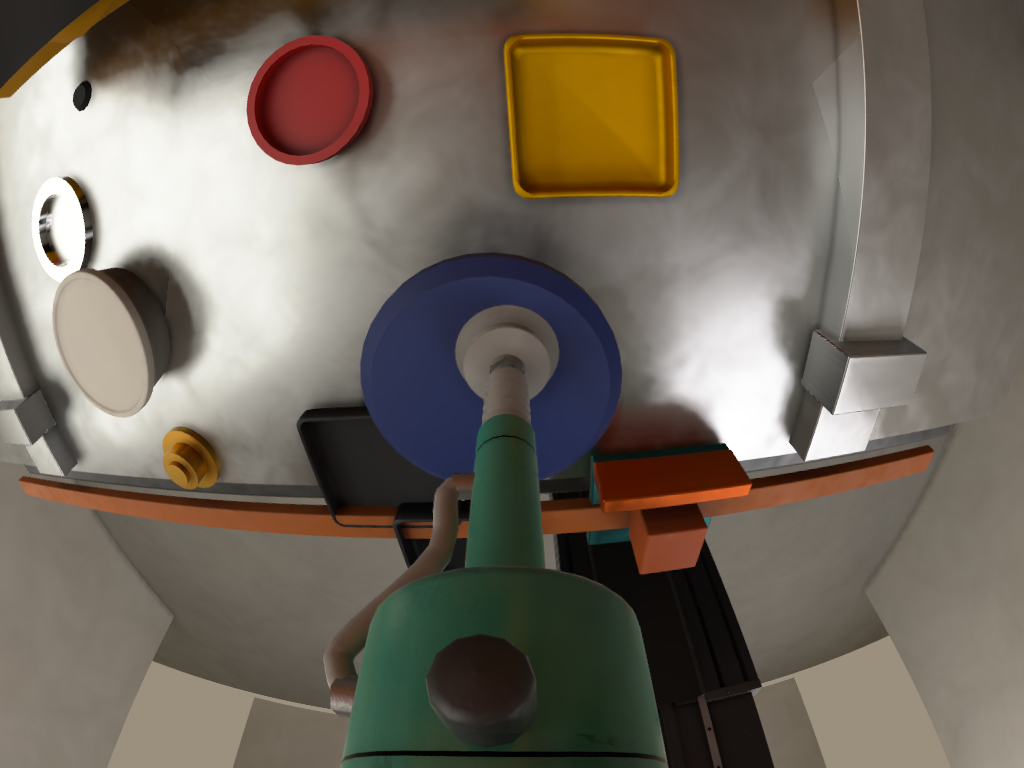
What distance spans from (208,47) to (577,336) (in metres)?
0.32

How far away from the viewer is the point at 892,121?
189 millimetres

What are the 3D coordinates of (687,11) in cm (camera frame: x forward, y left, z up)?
(19.4, -11.0, 23.4)

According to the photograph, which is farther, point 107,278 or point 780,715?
point 780,715

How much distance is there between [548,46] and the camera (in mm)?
207

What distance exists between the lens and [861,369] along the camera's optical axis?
0.25 meters

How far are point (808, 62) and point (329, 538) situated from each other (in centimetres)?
186.2

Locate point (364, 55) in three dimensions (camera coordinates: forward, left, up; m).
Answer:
(0.210, 0.091, 0.202)

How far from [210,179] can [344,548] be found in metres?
1.65

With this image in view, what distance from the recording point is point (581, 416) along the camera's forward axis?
20.6 centimetres

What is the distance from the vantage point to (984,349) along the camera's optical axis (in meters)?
0.30

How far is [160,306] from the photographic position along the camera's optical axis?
284 mm

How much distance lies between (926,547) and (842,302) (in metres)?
2.47

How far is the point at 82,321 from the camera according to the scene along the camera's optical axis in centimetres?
24.1

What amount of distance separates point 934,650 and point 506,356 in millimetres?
2824

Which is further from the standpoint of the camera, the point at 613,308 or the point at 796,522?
the point at 796,522

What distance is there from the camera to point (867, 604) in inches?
82.77

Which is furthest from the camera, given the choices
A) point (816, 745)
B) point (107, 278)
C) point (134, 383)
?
point (816, 745)

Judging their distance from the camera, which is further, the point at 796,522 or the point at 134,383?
the point at 796,522

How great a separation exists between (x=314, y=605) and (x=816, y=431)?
7.279 ft

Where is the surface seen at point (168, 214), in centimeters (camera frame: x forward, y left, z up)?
(24.9, 26.1, 12.9)

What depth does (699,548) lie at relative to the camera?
1.042ft

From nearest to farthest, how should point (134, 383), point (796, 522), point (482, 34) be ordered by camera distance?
point (482, 34), point (134, 383), point (796, 522)
